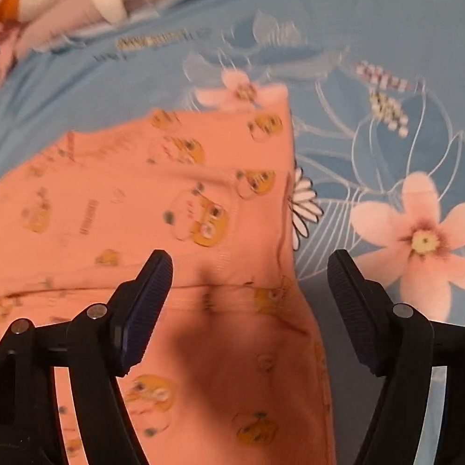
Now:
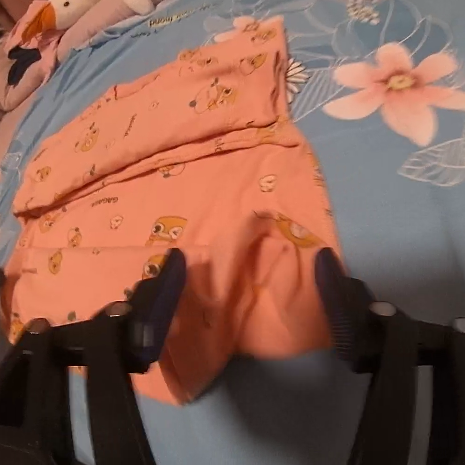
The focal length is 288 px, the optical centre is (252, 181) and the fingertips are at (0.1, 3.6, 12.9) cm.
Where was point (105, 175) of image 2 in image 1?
[64, 289]
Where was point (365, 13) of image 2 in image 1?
[391, 111]
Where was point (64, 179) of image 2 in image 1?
[15, 267]
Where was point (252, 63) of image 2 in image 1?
[254, 185]
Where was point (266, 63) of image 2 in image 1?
[273, 192]
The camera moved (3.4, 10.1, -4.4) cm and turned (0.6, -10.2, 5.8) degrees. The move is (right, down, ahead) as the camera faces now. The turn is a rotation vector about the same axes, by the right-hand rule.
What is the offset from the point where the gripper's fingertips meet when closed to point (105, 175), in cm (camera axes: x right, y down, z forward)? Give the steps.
In image 1: (64, 289)
Lens distortion: too large to triangulate
Depth ≈ 24.4 cm
Right of the camera ≈ -13.7 cm
Down from the camera ≈ -0.6 cm
From the fingertips = (right, down, depth) − fingertips = (-13.7, -0.6, 24.4) − (0.1, 3.6, 12.9) = (-13.8, -4.2, 11.5) cm
Is that point where the fingertips would close? no
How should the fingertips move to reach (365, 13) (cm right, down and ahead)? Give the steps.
In image 1: (391, 111)
Lens distortion: too large to triangulate
Depth ≈ 24.2 cm
Right of the camera ≈ 11.5 cm
Down from the camera ≈ -17.2 cm
From the fingertips = (right, down, depth) − fingertips = (11.5, -17.2, 24.2) − (0.1, 3.6, 12.9) = (11.4, -20.8, 11.3) cm
Is that point where the fingertips would close? no
